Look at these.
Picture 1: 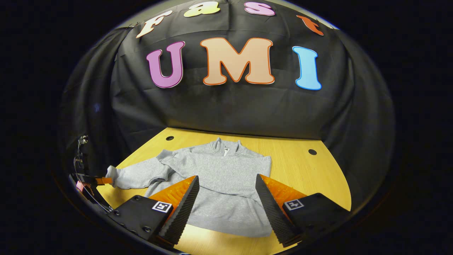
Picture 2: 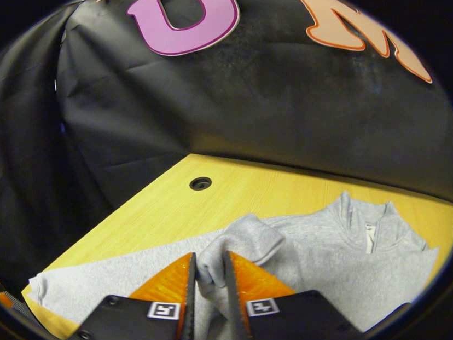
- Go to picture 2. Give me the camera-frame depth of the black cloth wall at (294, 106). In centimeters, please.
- ~31.5 cm
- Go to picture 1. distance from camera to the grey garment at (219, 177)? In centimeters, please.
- ~35.1 cm
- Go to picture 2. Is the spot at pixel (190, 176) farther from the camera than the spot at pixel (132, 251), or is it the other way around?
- the spot at pixel (190, 176)
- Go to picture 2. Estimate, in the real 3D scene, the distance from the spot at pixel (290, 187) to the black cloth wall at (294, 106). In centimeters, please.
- ~18.6 cm
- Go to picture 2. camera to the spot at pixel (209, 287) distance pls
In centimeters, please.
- ~10.4 cm
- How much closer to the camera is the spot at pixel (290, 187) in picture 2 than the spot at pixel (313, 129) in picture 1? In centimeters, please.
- 21.9 cm
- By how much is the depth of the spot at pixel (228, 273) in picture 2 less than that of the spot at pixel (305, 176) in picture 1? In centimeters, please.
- 24.4 cm
